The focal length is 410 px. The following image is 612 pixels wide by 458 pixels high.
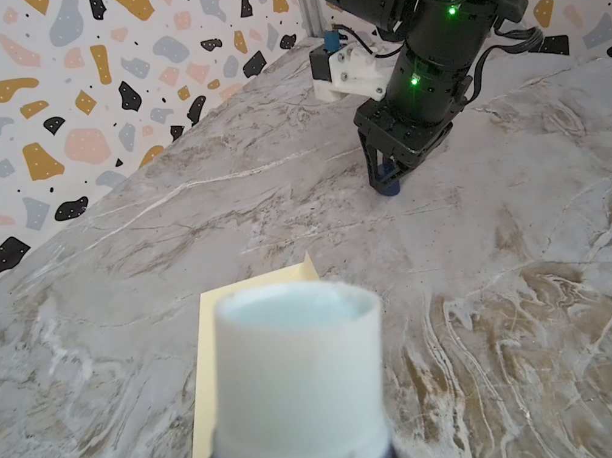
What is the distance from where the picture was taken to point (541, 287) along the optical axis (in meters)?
0.328

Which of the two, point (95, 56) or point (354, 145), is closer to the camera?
point (354, 145)

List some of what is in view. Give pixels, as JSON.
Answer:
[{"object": "uncapped glue stick", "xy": [296, 378]}]

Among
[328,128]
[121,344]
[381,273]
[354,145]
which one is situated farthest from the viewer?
[328,128]

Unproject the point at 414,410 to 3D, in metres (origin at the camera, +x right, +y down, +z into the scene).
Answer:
(0.078, 0.121, 0.293)

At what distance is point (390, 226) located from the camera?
415 mm

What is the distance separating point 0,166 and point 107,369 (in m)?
0.316

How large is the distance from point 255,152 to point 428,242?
284 millimetres

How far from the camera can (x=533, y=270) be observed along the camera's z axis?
0.340 m

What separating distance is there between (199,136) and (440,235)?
16.46 inches

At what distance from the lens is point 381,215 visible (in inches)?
16.88

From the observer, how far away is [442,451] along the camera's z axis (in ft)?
0.891

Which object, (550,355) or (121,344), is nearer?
(550,355)

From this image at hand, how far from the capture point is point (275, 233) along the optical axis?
0.452m

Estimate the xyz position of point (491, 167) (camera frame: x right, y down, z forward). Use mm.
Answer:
(199, -62, 433)

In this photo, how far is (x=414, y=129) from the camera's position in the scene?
35.0 cm

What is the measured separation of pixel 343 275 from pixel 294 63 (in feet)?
1.566

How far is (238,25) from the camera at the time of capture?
2.367ft
